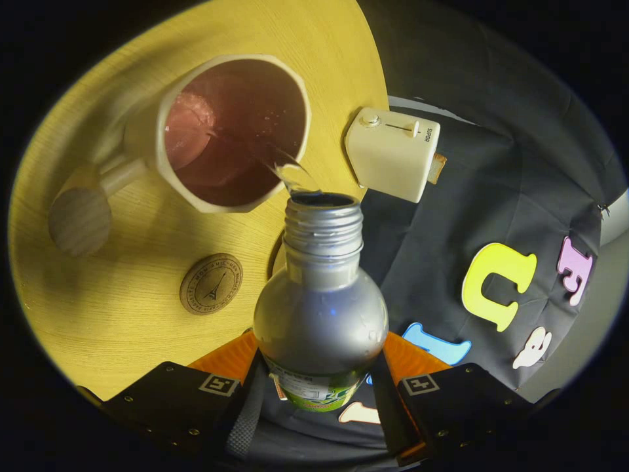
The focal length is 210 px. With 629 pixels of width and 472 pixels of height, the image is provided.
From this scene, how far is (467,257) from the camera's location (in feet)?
1.881

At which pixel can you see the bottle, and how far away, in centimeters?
[321,314], 7.6 centimeters

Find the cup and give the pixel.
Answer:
(226,131)

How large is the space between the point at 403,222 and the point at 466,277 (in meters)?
0.300

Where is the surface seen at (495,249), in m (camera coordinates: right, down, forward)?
(0.613, 0.044, 0.537)

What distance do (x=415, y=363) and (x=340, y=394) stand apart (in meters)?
0.051

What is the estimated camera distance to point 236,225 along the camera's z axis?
26.8 centimetres

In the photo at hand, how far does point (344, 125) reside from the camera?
37.5 centimetres

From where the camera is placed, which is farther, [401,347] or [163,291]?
[163,291]

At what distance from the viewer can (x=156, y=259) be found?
0.589 ft

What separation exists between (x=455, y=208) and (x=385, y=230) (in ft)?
0.898

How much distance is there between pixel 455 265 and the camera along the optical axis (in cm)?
58.1

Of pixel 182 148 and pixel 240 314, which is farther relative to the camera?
pixel 240 314

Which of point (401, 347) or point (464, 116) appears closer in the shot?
point (401, 347)

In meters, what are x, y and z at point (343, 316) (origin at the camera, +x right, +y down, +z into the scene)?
(0.011, 0.036, 0.077)

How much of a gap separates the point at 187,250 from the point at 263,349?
0.179 meters

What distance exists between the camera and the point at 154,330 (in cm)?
18.8

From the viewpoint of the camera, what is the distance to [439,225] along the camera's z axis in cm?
62.5

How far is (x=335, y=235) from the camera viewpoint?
2.82 inches
